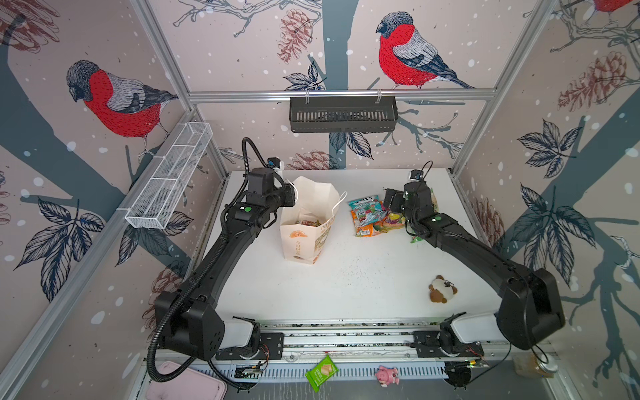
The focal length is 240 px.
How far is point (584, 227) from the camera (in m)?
0.625
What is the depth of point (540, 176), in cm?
74.3
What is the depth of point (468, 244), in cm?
52.9
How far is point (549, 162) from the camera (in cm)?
71.5
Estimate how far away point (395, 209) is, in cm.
77.6
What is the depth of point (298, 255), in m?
0.856
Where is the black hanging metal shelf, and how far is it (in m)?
(311, 114), 0.958 m
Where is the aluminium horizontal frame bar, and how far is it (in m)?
(367, 92), 0.944 m
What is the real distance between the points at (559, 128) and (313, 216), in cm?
84.5
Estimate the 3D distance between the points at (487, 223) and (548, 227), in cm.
30.3
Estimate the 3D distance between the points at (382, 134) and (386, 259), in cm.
55.6
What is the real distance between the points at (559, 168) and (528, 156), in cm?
11.7
